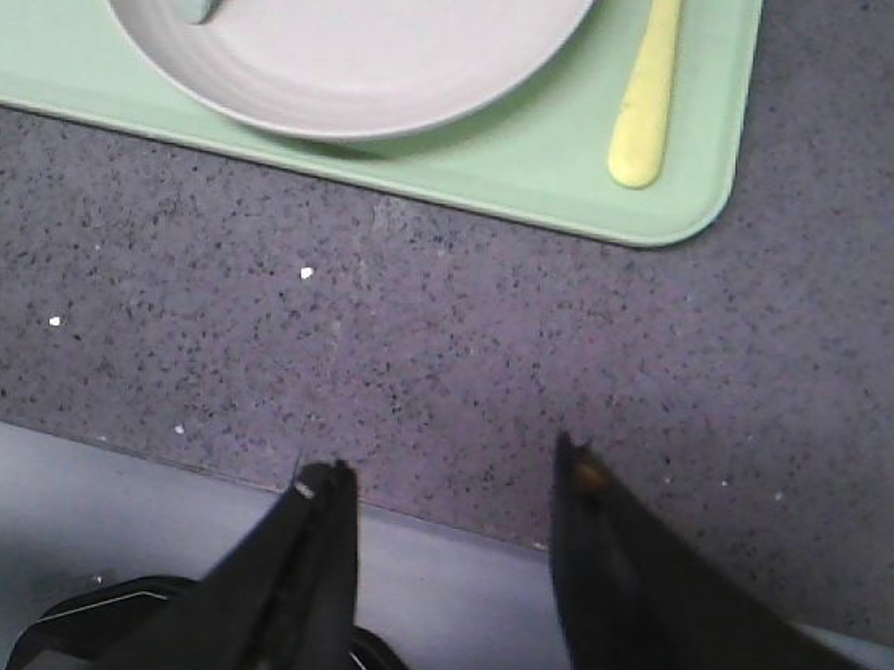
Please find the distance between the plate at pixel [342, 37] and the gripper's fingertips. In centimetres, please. 27.8
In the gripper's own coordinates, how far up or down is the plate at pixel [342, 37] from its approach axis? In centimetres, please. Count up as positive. 5.7
